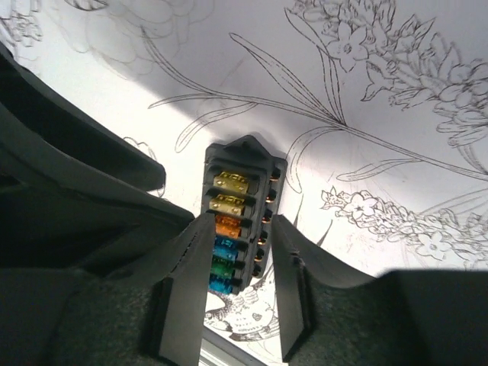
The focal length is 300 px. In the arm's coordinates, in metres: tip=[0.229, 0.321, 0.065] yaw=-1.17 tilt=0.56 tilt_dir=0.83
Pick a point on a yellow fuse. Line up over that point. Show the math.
Yellow fuse: pixel (227, 181)
Spot straight below the gripper: (247, 200)
Offset right in the image ≈ -0.012 m
Offset up in the image ≈ 0.010 m
Image right, in the arm's axes = (cos(yaw), sin(yaw)) = (cos(-1.17), sin(-1.17)) = (0.390, -0.921)
Image up, in the arm's axes = (-sin(yaw), cos(yaw)) = (0.921, 0.390)
Move = offset right * image right + offset up * image up = -0.012 * (0.390, -0.921) + 0.010 * (0.921, 0.390) = (0.005, 0.015) m
Goal = tip + move = (0.229, 0.321) + (0.005, 0.015) = (0.234, 0.336) m
Distance to move = sqrt(0.005^2 + 0.015^2) = 0.016 m
Already lined up (within 0.02 m)? 0.016 < 0.02, so yes
